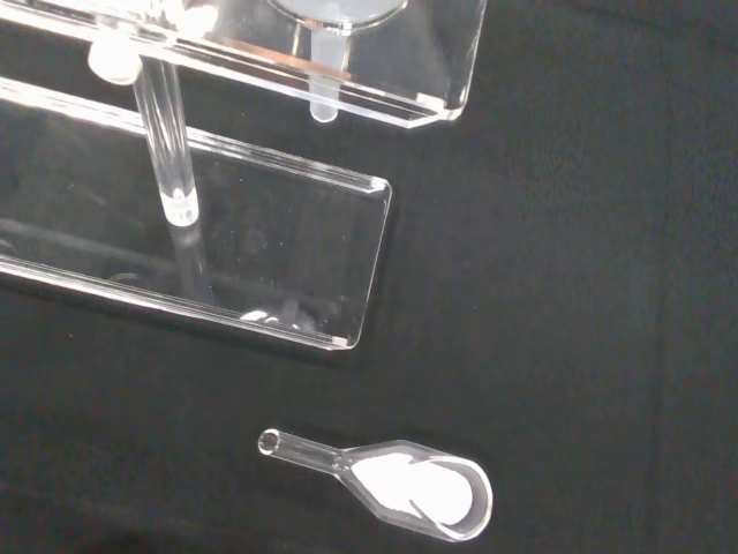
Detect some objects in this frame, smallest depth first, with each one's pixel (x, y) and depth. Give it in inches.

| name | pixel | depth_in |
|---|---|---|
| clear glass scoop | [418, 488] | 12.5 |
| white powder | [444, 495] | 12.5 |
| clear acrylic rack | [148, 209] | 13.9 |

